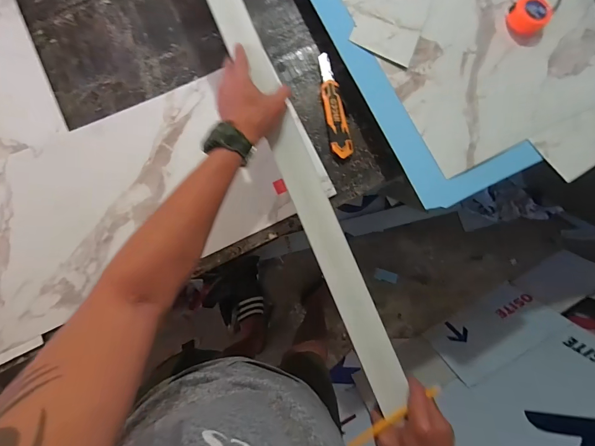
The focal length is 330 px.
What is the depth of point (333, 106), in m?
0.60
